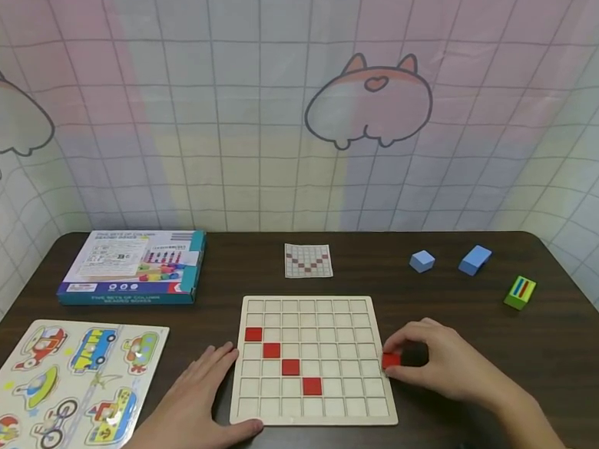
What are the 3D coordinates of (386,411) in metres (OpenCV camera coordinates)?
(0.116, 0.280, 0.535)

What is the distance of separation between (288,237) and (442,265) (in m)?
0.31

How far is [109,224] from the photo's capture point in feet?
2.62

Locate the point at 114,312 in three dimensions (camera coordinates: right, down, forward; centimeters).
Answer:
(-31.3, 16.5, 64.4)

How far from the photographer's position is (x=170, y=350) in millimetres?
597

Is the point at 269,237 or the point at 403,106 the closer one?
the point at 403,106

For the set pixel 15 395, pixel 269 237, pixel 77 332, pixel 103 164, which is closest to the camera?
pixel 15 395

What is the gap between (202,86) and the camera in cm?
58.3

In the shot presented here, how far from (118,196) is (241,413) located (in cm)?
49.0

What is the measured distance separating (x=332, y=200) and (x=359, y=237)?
116mm

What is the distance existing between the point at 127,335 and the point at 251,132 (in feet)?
1.37

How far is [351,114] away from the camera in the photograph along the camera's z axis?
24.55 inches

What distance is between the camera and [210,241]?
0.79 meters

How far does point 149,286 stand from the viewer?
65.5 cm

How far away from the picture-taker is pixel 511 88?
0.59 m

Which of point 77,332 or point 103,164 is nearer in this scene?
point 77,332

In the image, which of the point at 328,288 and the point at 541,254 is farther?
the point at 541,254

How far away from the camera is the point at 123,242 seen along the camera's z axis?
0.74 metres

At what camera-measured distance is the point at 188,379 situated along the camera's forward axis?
20.44 inches

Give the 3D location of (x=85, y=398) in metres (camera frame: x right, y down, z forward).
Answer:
(-0.297, 0.267, 0.535)

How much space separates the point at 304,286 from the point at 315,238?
0.13 m

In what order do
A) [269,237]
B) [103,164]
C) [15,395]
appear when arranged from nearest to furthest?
[15,395]
[103,164]
[269,237]

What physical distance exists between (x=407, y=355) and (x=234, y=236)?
1.349 ft
